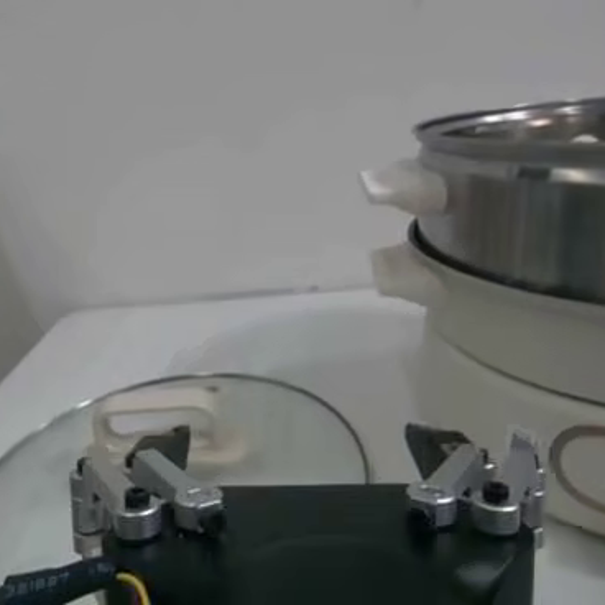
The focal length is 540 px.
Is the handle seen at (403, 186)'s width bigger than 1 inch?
Yes
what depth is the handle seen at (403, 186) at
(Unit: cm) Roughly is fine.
32 centimetres
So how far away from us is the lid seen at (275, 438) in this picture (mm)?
418 millimetres
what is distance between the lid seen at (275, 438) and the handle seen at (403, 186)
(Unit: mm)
212 millimetres
